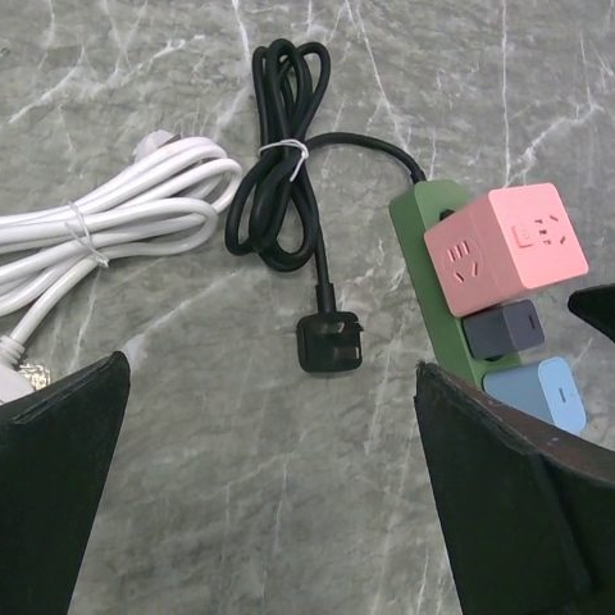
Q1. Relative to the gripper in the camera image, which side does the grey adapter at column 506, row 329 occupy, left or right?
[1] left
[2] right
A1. 2

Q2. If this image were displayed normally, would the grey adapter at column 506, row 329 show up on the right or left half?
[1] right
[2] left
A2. 1

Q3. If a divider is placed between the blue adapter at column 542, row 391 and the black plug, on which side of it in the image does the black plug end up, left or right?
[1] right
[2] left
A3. 2

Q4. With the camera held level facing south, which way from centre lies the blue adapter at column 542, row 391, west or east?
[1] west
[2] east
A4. 1

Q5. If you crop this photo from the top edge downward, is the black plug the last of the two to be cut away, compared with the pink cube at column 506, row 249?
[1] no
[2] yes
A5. 2

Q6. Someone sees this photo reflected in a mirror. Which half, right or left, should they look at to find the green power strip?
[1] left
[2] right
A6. 1

